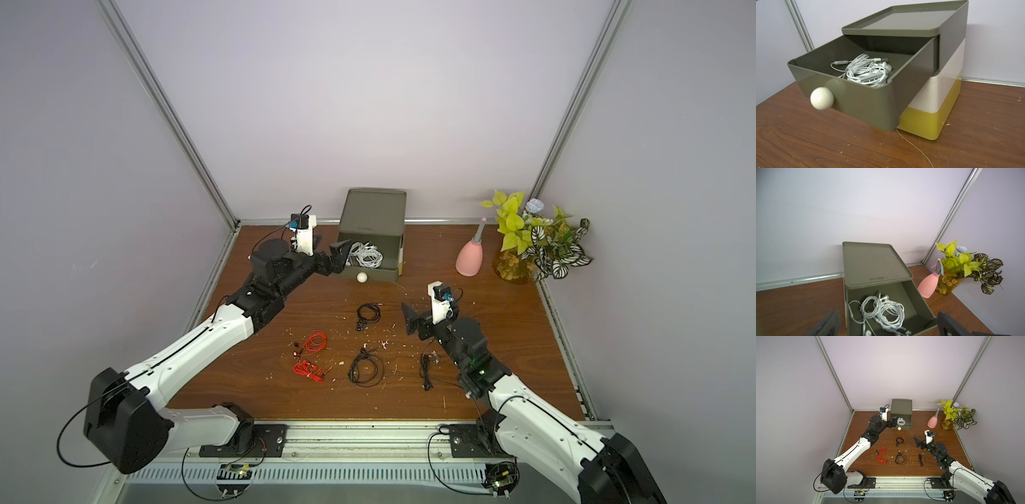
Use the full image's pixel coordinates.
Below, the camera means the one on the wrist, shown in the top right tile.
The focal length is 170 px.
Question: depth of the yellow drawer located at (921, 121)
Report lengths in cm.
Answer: Looks like 33.9 cm.

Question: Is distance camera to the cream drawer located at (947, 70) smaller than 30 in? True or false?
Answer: True.

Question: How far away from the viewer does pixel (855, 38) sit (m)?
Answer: The camera is 0.363 m from pixel (855, 38).

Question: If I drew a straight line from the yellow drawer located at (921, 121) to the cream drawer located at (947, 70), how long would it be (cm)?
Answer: The distance is about 10.8 cm.

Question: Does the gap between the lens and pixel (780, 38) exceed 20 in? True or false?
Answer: True.

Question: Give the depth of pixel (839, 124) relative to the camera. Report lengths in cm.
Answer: I'd estimate 46.7 cm.

